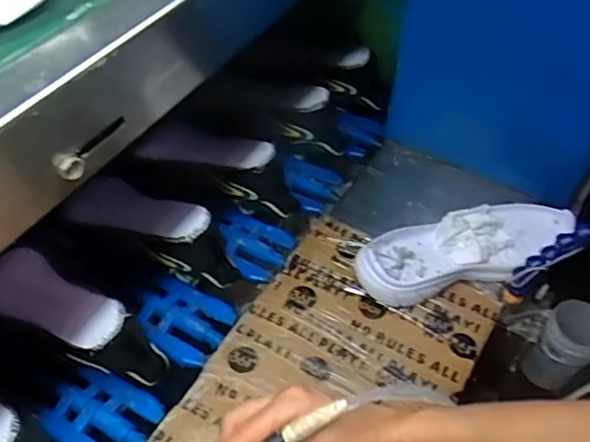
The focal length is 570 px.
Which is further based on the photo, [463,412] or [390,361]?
[390,361]

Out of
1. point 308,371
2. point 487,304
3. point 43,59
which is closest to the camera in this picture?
point 43,59

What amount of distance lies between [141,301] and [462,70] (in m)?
0.547

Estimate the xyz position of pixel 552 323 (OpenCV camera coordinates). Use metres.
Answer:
(0.333, 0.133, 0.744)

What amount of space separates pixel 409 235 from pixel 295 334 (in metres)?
0.190

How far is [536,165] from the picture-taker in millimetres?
995

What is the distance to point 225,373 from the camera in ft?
2.031

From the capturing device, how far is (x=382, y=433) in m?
0.422

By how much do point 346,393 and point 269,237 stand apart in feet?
0.850

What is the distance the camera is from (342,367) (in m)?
0.628

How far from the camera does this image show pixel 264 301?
2.237ft

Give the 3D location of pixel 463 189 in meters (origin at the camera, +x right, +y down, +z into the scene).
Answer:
(0.242, -0.045, 0.821)

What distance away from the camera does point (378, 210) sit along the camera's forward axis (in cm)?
78.9

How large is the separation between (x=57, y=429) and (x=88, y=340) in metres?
0.127

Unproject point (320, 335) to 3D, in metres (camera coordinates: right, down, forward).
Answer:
(0.029, 0.131, 0.652)

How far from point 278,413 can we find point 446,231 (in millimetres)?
393

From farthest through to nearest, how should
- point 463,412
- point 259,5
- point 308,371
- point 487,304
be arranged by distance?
point 259,5
point 487,304
point 308,371
point 463,412

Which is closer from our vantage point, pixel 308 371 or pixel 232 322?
pixel 308 371

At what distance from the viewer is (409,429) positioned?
426 mm

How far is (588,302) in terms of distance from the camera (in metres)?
0.734

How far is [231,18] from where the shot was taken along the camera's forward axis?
80.8 centimetres

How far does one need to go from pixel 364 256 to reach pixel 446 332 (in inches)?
5.16
